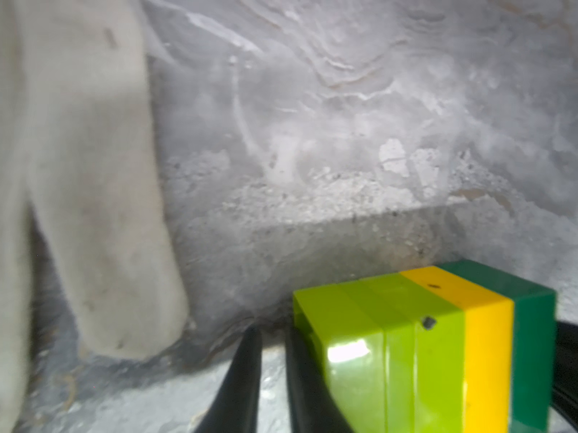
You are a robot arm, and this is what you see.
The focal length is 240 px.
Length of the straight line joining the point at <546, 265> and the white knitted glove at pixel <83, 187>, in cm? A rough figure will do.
Close to 20 cm.
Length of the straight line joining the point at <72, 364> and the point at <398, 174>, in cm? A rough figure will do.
Close to 13 cm.
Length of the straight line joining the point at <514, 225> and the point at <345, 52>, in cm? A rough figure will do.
Close to 11 cm.
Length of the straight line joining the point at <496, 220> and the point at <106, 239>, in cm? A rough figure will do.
Close to 16 cm.
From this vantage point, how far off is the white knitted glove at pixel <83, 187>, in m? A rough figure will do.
The camera is 0.06 m from the white knitted glove at pixel <83, 187>.
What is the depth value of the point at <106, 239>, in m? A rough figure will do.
0.07 m from the camera.
